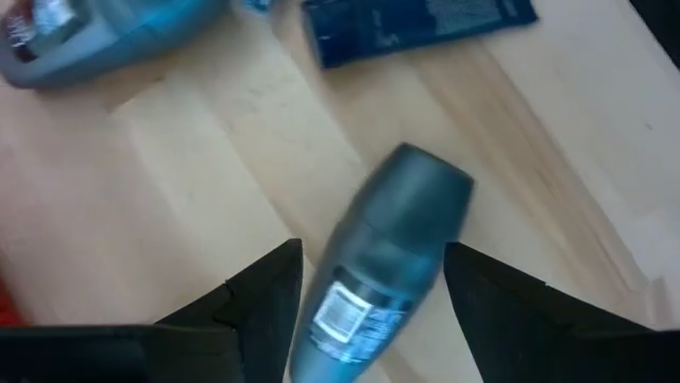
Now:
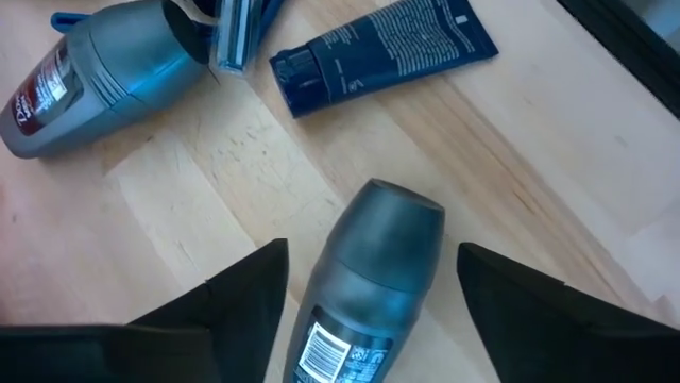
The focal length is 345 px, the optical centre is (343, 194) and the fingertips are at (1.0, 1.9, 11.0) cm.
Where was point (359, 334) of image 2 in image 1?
[379, 295]
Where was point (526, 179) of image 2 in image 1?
[546, 151]
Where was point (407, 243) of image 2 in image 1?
[436, 209]
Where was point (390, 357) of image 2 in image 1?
[406, 319]
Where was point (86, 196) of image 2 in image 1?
[88, 137]
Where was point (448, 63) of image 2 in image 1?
[487, 26]
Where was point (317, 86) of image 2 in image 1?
[349, 37]
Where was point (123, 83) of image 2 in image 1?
[138, 12]
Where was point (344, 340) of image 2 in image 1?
[364, 300]
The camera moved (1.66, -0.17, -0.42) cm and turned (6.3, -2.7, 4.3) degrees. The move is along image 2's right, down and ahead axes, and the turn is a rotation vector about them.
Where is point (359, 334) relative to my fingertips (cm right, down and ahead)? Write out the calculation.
In image 1: (379, 295)
Lens distortion: small
With the camera's turn undone = (379, 295) rotated by (-6.3, 2.7, -4.3) degrees = (407, 335)
Parallax in x = 407 - 359 = 48 px
Pixels from centre = 407 - 343 = 64 px
Depth = (focal length · move right - pixels from centre · move ahead) / parallax = (345 · 1.66 - 64 · (-0.42)) / 48 = (572.7 - (-26.88)) / 48 = 599.58 / 48 = 12.5 cm
Right of the camera = (x - centre x) · depth / focal length = (359 - 343) · 12.5 / 345 = 0.6 cm
Down from the camera = (y - centre y) · depth / focal length = (334 - 194) · 12.5 / 345 = 5.1 cm
From the fingertips = (right, down, depth) - fingertips = (0.6, 5.1, 12.5) - (1.0, 1.9, 11.0) = (-0.4, 3.2, 1.5) cm
Would the fingertips close on that exact spot? no
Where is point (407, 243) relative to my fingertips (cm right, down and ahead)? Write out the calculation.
In image 1: (436, 209)
Lens distortion: small
With the camera's turn undone = (436, 209) rotated by (-6.3, 2.7, -4.3) degrees = (457, 240)
Parallax in x = 457 - 407 = 50 px
Pixels from centre = 457 - 343 = 114 px
Depth = (focal length · move right - pixels from centre · move ahead) / parallax = (345 · 1.66 - 114 · (-0.42)) / 50 = (572.7 - (-47.88)) / 50 = 620.58 / 50 = 12.4 cm
Right of the camera = (x - centre x) · depth / focal length = (407 - 343) · 12.4 / 345 = 2.3 cm
Down from the camera = (y - centre y) · depth / focal length = (243 - 194) · 12.4 / 345 = 1.8 cm
From the fingertips = (right, down, depth) - fingertips = (2.3, 1.8, 12.4) - (1.0, 1.9, 11.0) = (1.3, -0.1, 1.4) cm
Would the fingertips close on that exact spot? maybe
